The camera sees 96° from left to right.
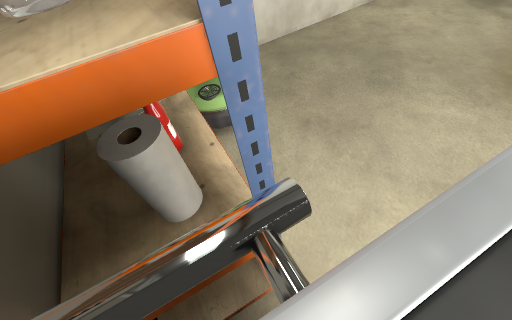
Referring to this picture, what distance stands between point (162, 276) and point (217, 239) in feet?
0.094

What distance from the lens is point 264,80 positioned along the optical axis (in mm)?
1782

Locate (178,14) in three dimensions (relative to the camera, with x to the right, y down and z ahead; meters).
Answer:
(-0.055, -0.103, 0.163)

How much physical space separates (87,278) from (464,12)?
3.112 meters

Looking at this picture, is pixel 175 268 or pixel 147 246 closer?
pixel 175 268

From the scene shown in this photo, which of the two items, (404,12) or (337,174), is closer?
(337,174)

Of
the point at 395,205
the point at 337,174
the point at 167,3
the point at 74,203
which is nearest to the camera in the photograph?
the point at 167,3

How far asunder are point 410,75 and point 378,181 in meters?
0.959

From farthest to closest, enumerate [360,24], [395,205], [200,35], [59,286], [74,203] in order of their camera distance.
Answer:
1. [360,24]
2. [395,205]
3. [74,203]
4. [59,286]
5. [200,35]

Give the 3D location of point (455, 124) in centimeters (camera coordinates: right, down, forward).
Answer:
(110.1, -19.6, 127.2)

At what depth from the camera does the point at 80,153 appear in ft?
2.392

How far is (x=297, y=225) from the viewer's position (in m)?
1.031

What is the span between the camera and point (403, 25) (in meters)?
2.037

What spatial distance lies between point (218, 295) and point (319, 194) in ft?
2.023

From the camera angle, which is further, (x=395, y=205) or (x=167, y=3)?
(x=395, y=205)

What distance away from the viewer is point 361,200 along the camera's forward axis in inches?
41.95

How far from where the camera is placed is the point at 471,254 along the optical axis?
2.9 cm

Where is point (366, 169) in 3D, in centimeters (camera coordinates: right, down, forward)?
(55.9, 4.8, 116.6)

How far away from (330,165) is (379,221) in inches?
13.77

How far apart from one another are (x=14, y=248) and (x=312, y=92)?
5.208 ft

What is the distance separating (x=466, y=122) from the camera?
50.02 inches

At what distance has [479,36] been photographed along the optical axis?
1.776 metres

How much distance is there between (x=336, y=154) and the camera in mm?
1249
